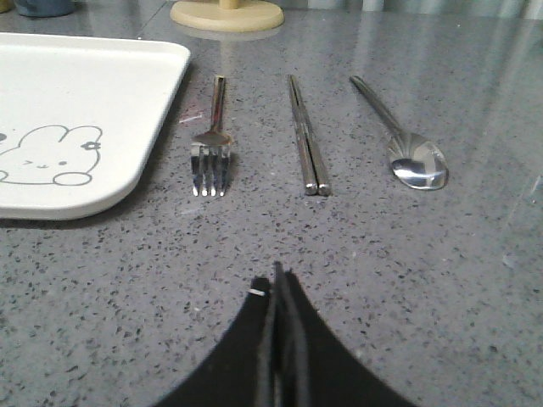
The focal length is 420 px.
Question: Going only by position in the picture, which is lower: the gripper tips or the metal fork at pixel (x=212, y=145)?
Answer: the gripper tips

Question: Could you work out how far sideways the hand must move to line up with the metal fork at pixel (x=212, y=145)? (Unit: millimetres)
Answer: left by 37 millimetres

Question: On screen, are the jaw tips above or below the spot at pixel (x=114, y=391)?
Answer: above

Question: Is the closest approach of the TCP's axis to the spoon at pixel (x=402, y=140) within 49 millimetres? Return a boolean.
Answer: false

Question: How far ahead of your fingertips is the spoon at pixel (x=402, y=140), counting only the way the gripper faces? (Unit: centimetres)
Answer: 19 centimetres

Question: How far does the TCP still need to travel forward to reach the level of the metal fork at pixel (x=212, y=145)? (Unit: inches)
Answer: 5 inches

